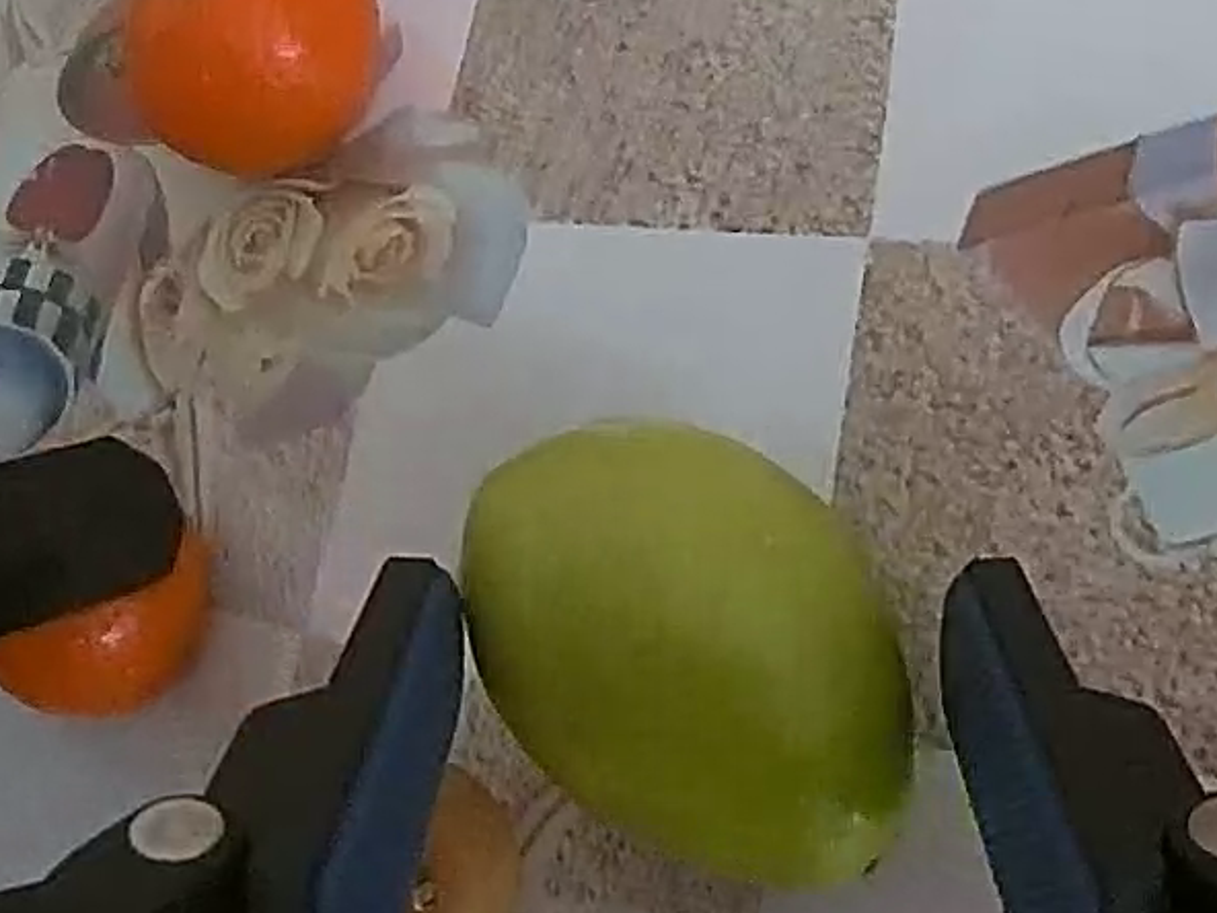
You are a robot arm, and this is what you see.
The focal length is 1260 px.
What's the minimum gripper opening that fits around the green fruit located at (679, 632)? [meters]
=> Around 0.039 m across.
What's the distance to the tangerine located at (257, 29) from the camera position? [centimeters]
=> About 16.9 cm from the camera.
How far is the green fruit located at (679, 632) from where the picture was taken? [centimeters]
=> About 10.9 cm.
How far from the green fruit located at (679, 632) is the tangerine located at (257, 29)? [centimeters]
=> Estimated: 10.7 cm.
